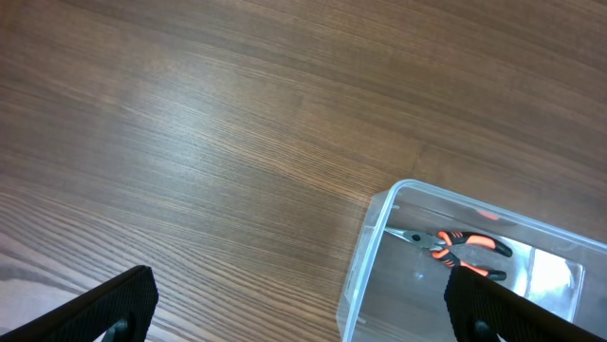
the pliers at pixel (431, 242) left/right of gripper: Right.
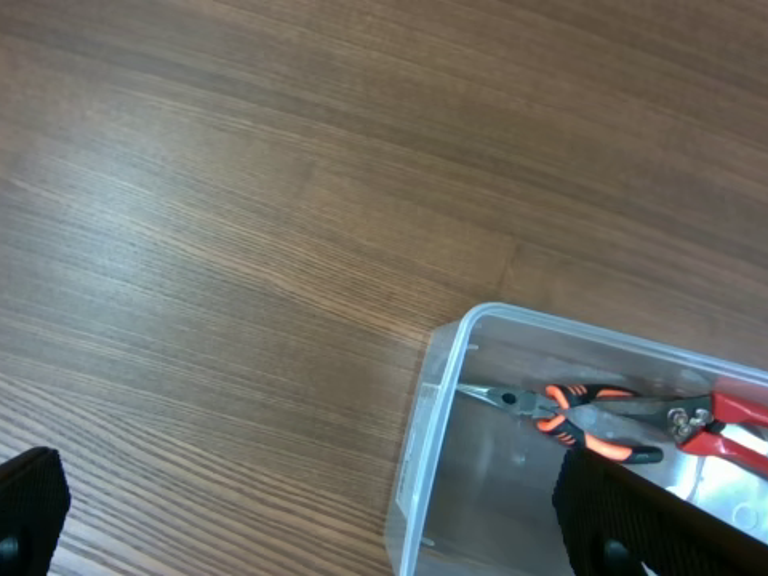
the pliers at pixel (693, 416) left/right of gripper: Right.
